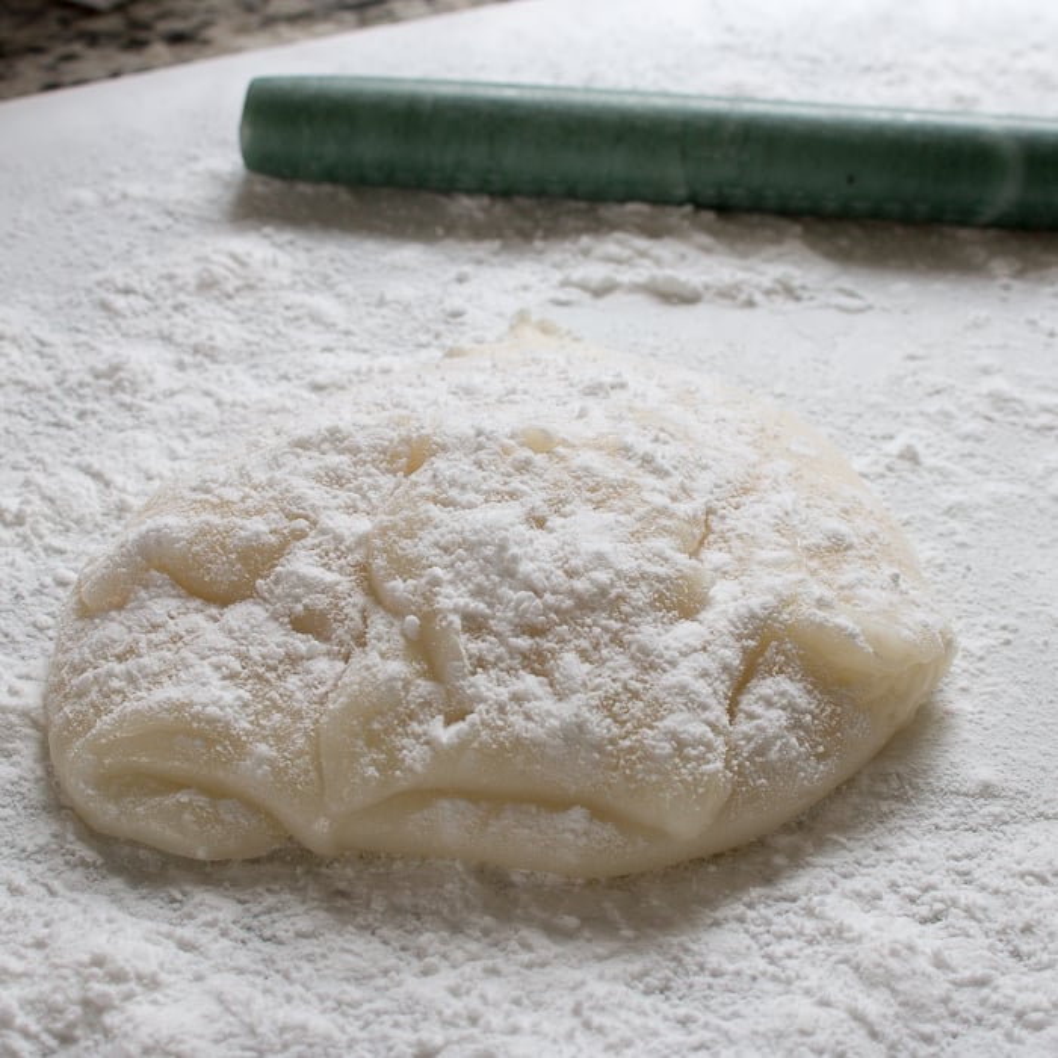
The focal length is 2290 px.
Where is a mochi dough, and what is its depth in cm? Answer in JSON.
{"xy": [499, 624], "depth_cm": 43.7}
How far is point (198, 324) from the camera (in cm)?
56.9
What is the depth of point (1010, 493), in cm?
52.0
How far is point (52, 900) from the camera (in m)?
0.431
